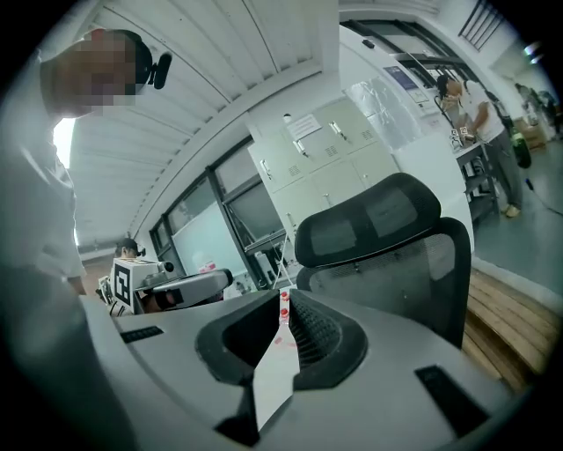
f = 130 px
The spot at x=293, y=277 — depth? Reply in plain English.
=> Roughly 6 feet.
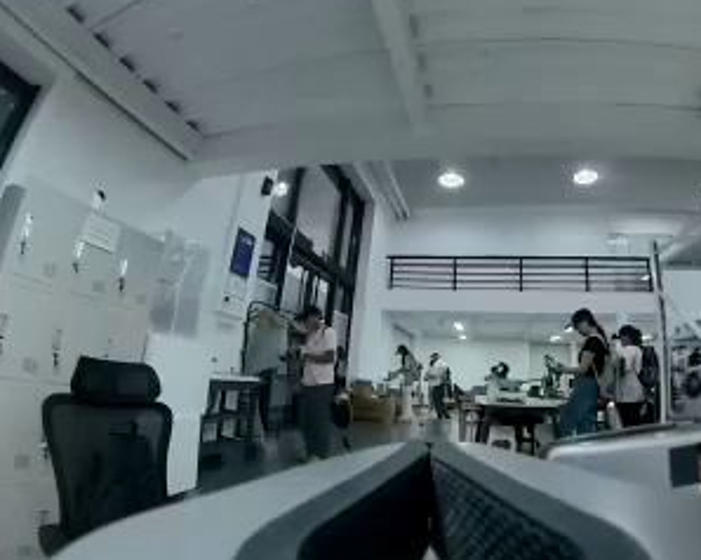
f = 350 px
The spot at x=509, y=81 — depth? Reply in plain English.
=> Roughly 6 feet.
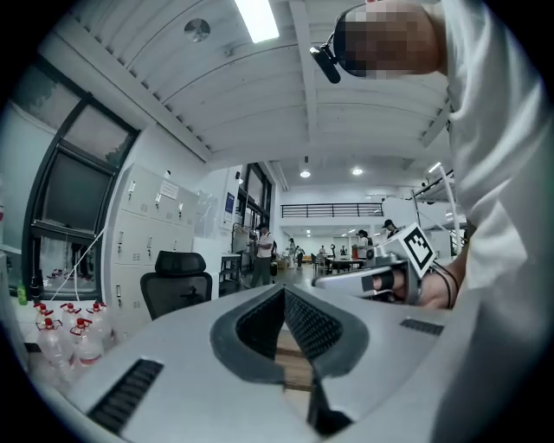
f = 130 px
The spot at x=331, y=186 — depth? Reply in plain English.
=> Roughly 19 feet.
